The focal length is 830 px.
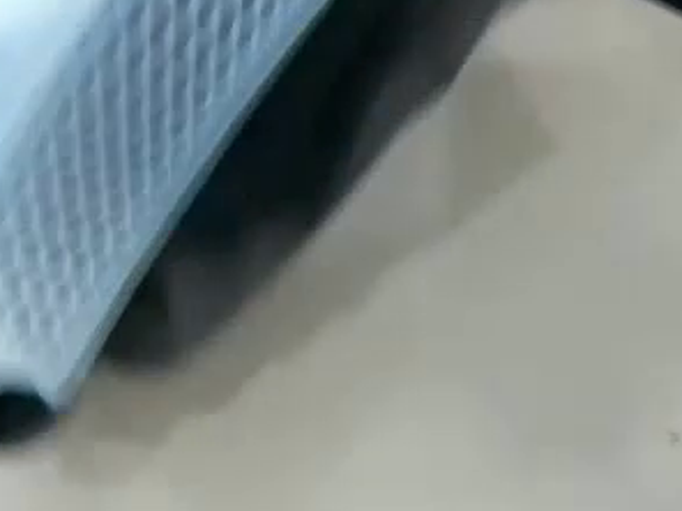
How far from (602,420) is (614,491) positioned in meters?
0.036

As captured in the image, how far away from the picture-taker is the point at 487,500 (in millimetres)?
379

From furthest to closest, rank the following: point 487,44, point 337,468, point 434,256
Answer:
point 487,44 > point 434,256 > point 337,468

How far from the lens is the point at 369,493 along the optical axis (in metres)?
0.387

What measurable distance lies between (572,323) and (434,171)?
0.114 meters

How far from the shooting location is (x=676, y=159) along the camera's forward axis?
1.465ft

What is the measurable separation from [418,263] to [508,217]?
0.179 ft

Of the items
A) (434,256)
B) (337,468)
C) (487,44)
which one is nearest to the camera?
(337,468)

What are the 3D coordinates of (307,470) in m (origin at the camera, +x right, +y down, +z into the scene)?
(-0.018, 0.103, 0.396)

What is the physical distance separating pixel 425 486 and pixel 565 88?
24.4 centimetres

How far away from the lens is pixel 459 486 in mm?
383

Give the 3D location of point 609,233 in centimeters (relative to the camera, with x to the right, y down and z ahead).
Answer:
(14.2, -1.3, 43.1)

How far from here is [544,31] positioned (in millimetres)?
495

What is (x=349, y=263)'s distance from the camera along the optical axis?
1.445ft

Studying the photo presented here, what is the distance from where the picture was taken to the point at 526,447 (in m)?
0.387

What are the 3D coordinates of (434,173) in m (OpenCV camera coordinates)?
(0.050, -0.045, 0.458)

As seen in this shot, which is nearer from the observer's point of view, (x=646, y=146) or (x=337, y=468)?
(x=337, y=468)

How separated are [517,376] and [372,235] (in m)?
0.107

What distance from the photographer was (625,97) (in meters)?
0.468

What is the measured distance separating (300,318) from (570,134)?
0.183m

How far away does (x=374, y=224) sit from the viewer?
448mm

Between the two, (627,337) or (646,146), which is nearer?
(627,337)

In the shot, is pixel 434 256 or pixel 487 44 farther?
pixel 487 44
